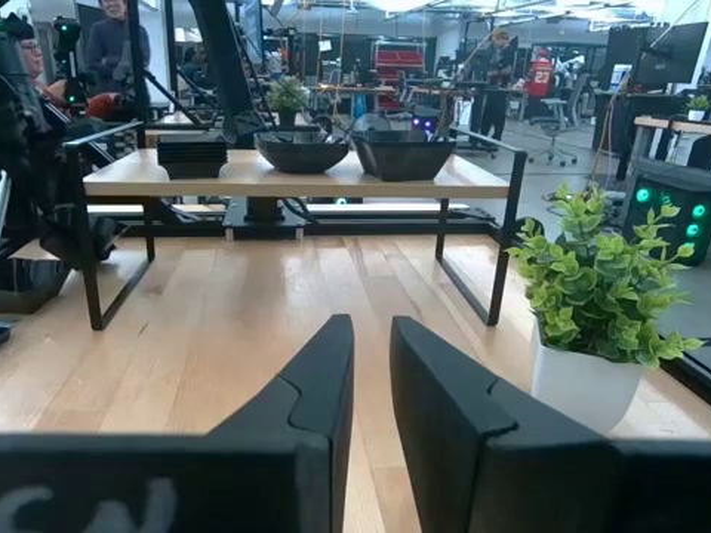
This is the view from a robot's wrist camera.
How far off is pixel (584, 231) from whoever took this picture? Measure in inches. 12.8 inches
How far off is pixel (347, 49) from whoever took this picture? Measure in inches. 126.8 inches
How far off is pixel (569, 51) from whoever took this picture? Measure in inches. 135.9 inches
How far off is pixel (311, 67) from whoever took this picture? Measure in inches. 127.1 inches
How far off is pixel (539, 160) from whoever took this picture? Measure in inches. 145.0 inches
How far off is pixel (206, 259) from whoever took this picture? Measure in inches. 25.2 inches
